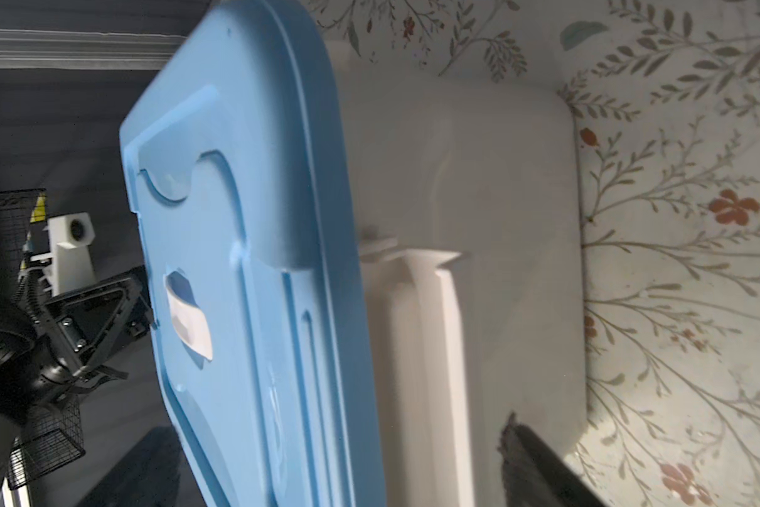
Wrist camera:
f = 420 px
Prompt: Side offset from my fingertips to the blue lid at (230,133)? In mm, please. Use signs: + is left.
Response: 30

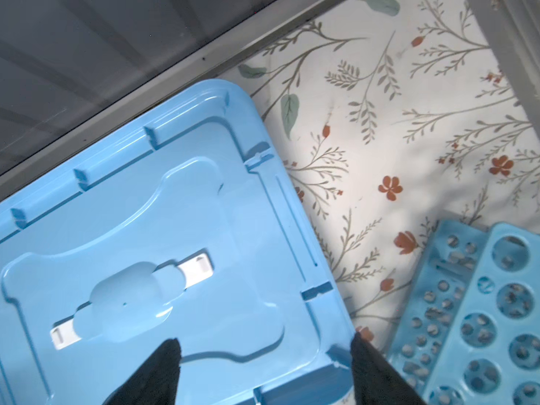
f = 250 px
Prompt: Side offset from my fingertips to the blue lid at (159,241)? In mm, please. Count left as positive.
Response: 87

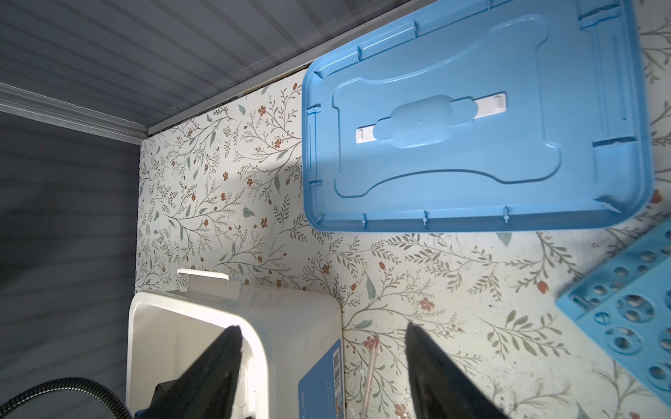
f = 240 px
Prompt: Side offset from my fingertips to the large white plastic tub at (290,322)? In mm, please. Use signs: + is left.
Response: 30

